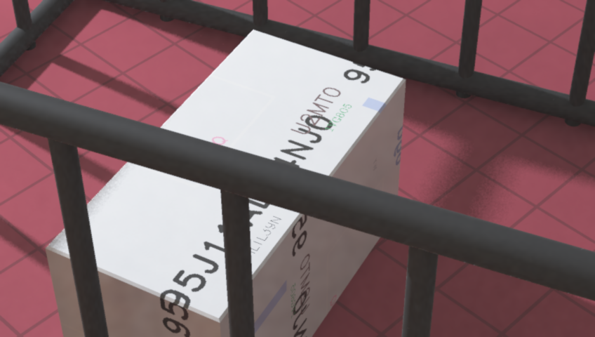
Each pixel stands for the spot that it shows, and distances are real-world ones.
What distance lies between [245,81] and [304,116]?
2.9cm

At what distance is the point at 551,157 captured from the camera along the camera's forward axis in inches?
20.66

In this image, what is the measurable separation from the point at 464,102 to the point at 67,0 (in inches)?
7.70

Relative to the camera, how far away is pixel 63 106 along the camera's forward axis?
315 millimetres

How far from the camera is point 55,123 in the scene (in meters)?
0.314

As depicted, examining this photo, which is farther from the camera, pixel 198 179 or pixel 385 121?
pixel 385 121

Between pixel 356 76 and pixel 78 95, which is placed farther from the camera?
pixel 78 95

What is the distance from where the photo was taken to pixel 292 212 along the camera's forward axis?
40.2 centimetres

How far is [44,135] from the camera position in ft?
1.041

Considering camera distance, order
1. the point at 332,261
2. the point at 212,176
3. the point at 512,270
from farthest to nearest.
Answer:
the point at 332,261 → the point at 212,176 → the point at 512,270

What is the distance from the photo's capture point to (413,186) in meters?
0.512

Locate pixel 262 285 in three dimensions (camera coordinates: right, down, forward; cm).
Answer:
(-1.1, 3.7, 39.1)

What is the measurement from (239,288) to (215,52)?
0.872ft

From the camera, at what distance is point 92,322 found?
1.207 feet

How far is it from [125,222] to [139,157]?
0.313ft

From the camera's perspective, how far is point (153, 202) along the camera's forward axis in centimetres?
40.6

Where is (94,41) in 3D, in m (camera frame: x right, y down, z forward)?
(-0.095, -0.059, 0.586)
